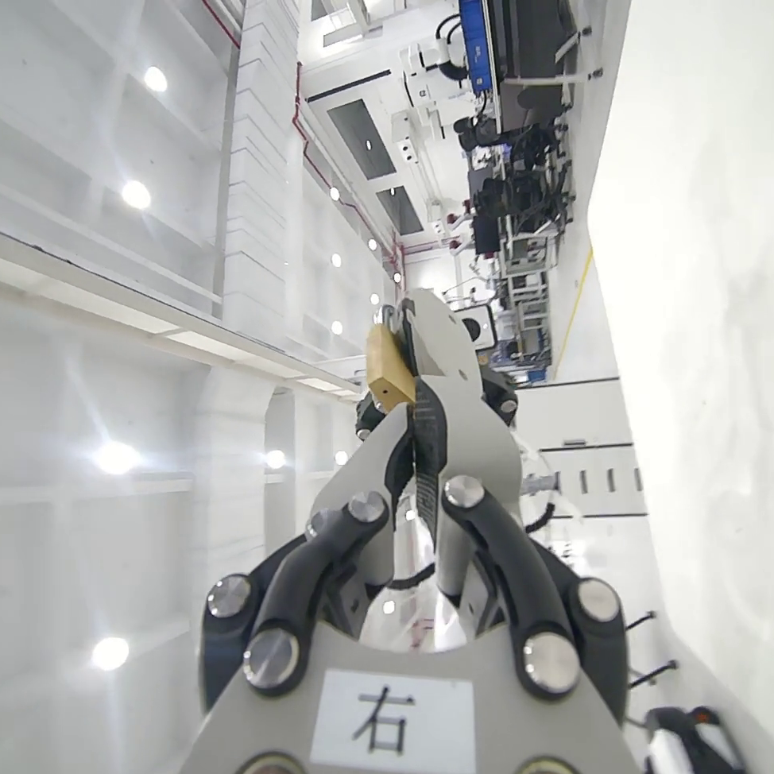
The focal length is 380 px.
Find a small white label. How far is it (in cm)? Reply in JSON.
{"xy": [376, 721], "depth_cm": 5.9}
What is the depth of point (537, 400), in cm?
263.9
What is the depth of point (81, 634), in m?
2.733
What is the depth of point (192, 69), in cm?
443.8
